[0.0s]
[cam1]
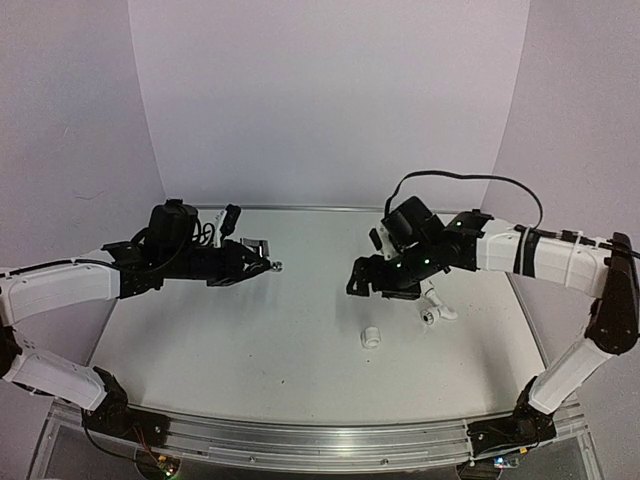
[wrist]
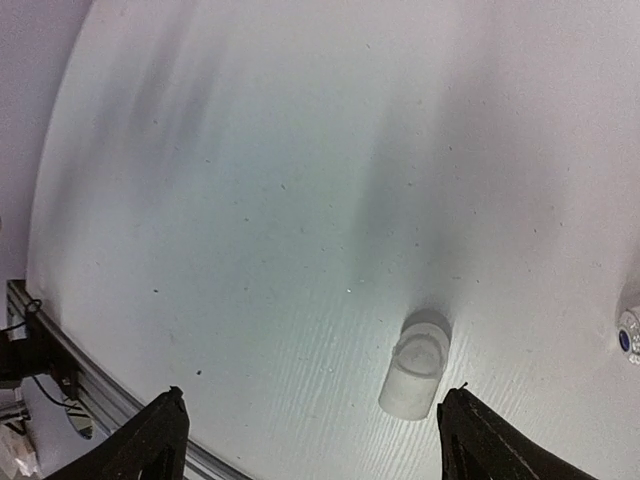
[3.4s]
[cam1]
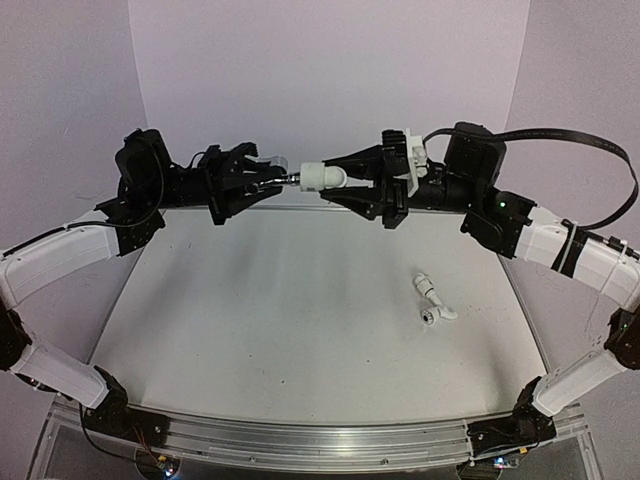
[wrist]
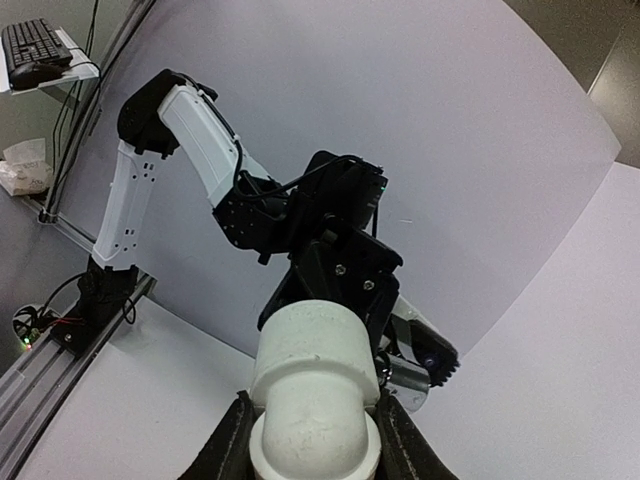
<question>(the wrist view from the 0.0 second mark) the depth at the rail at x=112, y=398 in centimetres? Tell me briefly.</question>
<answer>Depth: 36 cm.</answer>
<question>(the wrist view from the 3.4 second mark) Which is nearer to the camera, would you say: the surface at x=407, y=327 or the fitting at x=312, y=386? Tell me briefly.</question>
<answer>The fitting at x=312, y=386, I think.</answer>
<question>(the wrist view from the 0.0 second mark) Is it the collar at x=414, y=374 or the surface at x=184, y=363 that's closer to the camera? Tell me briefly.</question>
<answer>The collar at x=414, y=374, by the look of it.</answer>
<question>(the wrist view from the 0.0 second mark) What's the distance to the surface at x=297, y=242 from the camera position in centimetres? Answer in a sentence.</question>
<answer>The depth is 27 cm.</answer>
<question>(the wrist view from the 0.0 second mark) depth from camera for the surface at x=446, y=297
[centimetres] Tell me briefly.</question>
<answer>23 cm or so.</answer>
